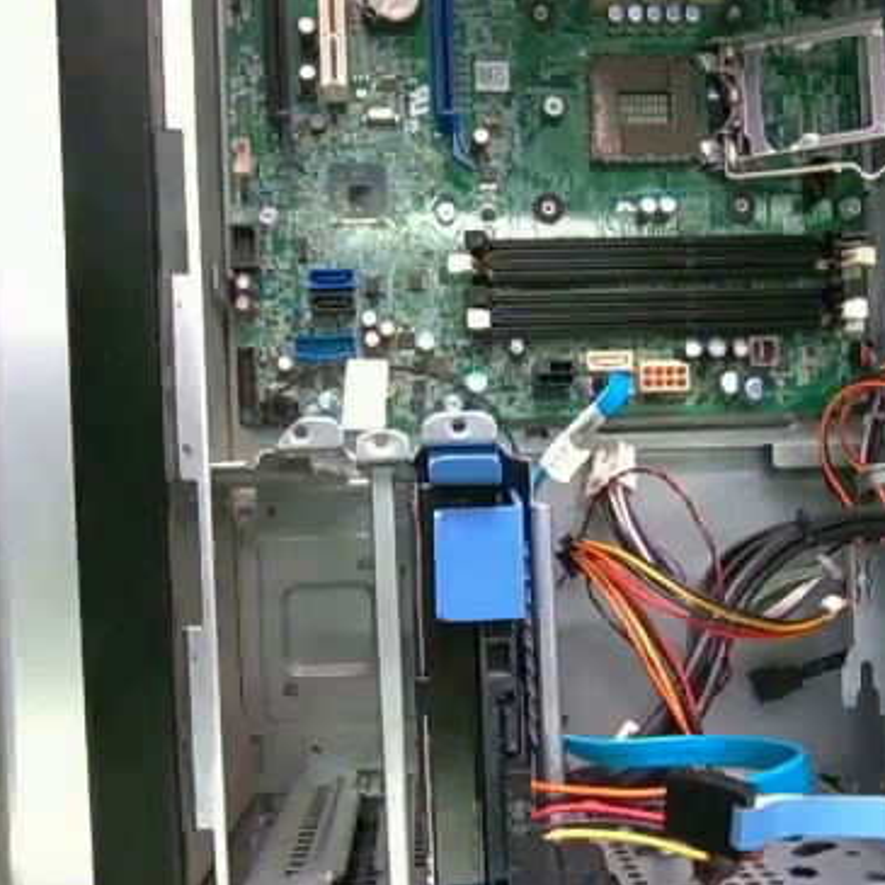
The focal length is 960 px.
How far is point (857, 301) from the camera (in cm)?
34.9
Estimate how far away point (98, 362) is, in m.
0.199
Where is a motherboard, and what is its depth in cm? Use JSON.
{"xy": [483, 192], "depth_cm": 36.0}
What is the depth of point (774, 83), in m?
0.367
